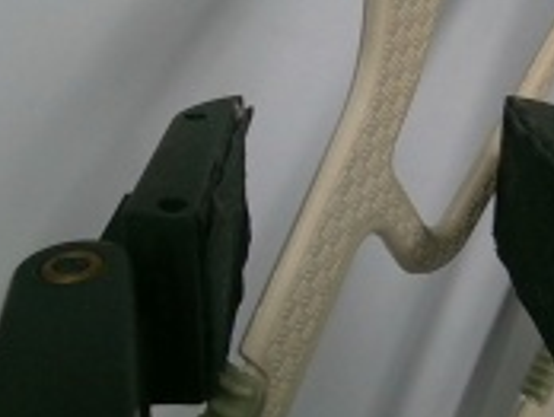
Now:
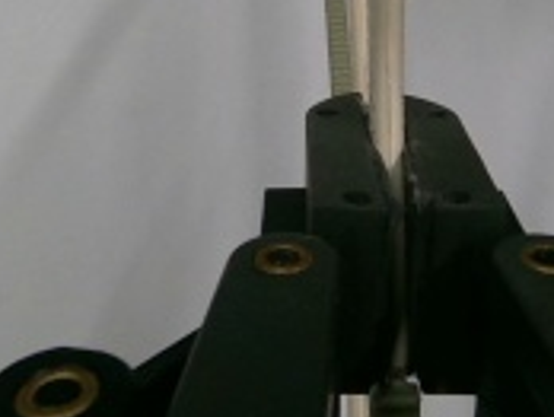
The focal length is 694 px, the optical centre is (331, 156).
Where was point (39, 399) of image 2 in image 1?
on the gripper
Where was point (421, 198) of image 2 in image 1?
on the gripper
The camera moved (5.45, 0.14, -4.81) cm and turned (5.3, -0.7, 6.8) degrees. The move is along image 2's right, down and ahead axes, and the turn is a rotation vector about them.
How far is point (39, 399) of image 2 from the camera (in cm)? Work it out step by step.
Match in image 1: it moves with the camera, so can't triangulate
Depth ≈ 6.2 cm
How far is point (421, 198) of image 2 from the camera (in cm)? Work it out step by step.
Match in image 1: it moves with the camera, so can't triangulate
Depth ≈ 8.7 cm
